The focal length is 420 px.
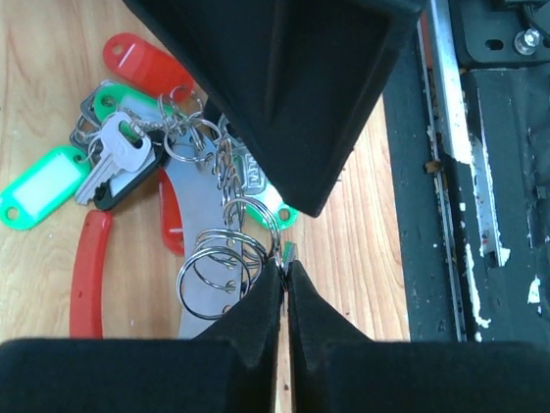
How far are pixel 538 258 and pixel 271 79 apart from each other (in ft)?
0.671

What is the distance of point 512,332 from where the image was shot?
8.77 inches

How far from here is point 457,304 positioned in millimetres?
239

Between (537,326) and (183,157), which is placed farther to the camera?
(537,326)

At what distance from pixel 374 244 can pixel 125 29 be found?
0.169 meters

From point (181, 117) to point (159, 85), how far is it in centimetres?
2.2

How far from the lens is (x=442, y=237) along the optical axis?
245mm

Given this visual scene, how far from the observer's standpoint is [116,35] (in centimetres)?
21.4

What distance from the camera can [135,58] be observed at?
0.210m

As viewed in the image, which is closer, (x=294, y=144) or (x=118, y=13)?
(x=294, y=144)

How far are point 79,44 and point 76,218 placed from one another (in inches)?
3.43

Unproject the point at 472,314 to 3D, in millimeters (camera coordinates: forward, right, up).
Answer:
(224, 106, -58)

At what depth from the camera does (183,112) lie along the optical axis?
0.211 metres

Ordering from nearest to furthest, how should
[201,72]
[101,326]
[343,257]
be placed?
[201,72] < [101,326] < [343,257]

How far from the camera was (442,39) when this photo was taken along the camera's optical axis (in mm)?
237

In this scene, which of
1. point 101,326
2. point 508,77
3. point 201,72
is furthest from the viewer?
point 508,77

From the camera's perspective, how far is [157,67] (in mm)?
210

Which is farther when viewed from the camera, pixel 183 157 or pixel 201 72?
pixel 183 157

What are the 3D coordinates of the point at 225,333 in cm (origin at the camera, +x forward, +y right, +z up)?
(8.2, -1.0, -2.4)

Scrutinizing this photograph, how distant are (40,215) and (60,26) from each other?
0.095 meters

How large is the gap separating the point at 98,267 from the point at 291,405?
16.9 centimetres

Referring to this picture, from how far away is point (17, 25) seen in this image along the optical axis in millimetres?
212

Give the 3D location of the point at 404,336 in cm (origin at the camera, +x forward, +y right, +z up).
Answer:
(21.6, 6.7, -6.7)
